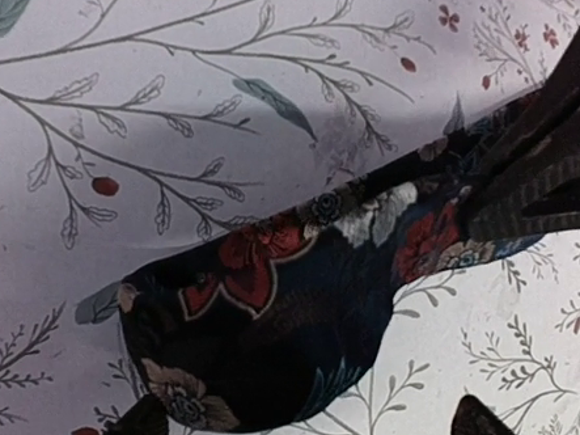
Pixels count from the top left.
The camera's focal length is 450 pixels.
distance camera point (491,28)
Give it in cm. It's about 20.3 cm away.
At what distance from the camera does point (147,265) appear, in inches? 4.9 in or so.
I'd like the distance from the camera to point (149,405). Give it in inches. It's roughly 3.5 in from the lens.
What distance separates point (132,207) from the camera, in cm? That's 13.1 cm.
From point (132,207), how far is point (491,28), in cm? Straight line: 19.5 cm.
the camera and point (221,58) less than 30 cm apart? yes
